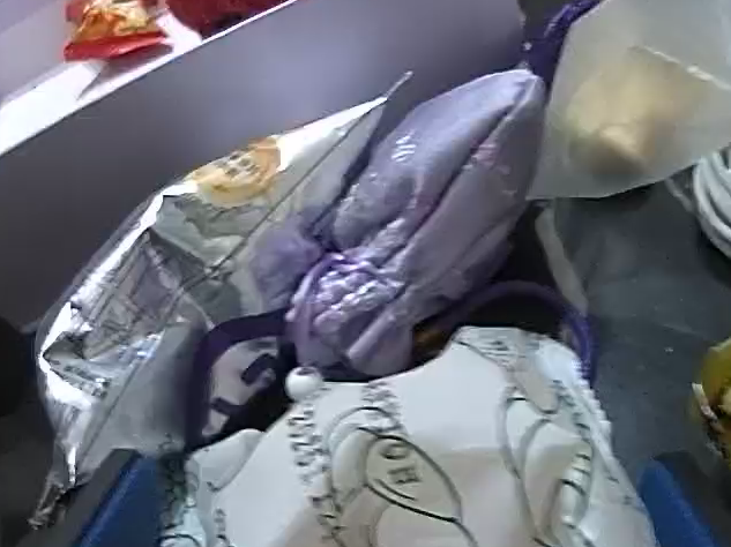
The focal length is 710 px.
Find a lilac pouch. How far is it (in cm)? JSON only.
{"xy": [424, 225], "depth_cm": 14.0}
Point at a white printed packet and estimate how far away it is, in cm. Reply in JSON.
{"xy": [437, 532], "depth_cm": 8.6}
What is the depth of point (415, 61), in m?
0.209
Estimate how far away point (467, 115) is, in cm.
14.2
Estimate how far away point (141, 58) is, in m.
0.329
